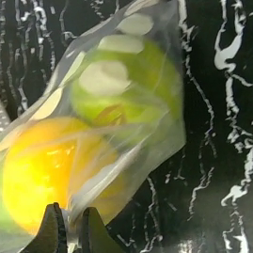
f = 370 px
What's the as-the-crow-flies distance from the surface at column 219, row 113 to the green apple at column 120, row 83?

About 10.8 centimeters.

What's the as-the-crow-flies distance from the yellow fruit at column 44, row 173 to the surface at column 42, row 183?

About 0.5 centimeters.

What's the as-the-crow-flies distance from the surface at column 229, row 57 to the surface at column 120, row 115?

About 12.4 centimeters.

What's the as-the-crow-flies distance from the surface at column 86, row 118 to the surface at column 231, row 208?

About 14.8 centimeters.

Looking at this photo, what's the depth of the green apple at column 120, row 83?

21.2 centimeters, roughly.

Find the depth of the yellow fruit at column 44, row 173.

That's 18.2 centimeters.

